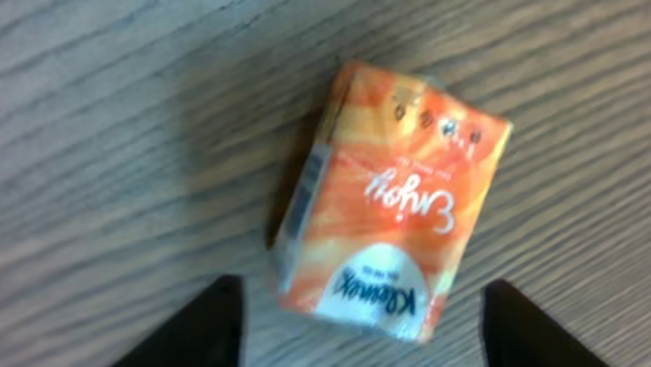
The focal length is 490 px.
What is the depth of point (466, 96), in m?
0.171
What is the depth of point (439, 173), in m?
0.145
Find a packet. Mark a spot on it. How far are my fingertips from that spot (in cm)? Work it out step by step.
Where the fingertips would meet: pixel (367, 302), depth: about 9.5 cm
Packet: pixel (377, 225), depth: about 14.3 cm
Forward = object depth - fingertip depth = 14.3 - 9.5 = 4.8 cm
Right of the fingertips: about 0.3 cm
Down from the fingertips: about -0.5 cm
Total distance = sqrt(forward^2 + right^2 + down^2) = sqrt(4.8^2 + 0.3^2 + (-0.5)^2) = 4.8 cm
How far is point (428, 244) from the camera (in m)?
0.146
